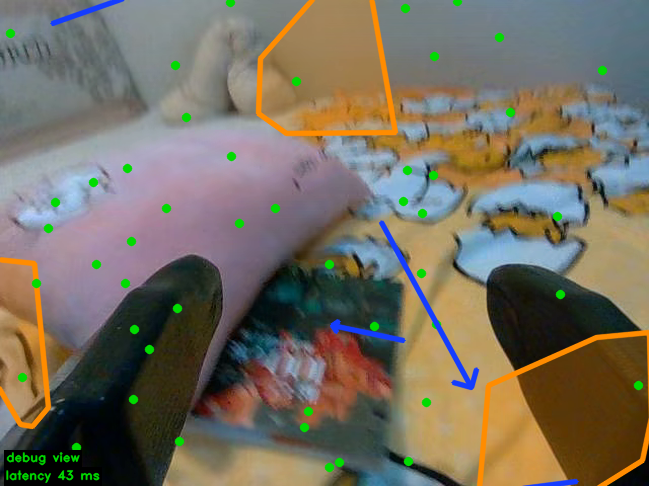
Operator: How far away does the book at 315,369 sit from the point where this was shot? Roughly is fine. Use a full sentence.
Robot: The distance between the lens and the book at 315,369 is 31 centimeters.
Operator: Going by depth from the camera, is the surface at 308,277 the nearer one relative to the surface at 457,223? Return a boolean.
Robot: true
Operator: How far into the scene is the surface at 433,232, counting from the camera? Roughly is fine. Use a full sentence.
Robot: The z-distance from the camera to the surface at 433,232 is 48 centimeters.
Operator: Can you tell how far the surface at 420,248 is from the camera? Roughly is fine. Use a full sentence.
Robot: The surface at 420,248 lies at roughly 45 centimeters from the camera.
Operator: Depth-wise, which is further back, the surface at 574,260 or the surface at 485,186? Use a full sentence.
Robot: Of the two, the surface at 574,260 and the surface at 485,186, the farther is the surface at 485,186.
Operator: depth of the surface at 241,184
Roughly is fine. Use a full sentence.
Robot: From where the picture was taken, the surface at 241,184 is about 37 centimeters away.
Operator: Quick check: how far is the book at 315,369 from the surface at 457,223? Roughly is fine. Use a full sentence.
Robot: The estimated distance from the surface at 457,223 to the book at 315,369 is 27 centimeters.
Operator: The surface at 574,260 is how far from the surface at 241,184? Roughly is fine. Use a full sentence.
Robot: The actual distance between the surface at 241,184 and the surface at 574,260 is close to 33 centimeters.
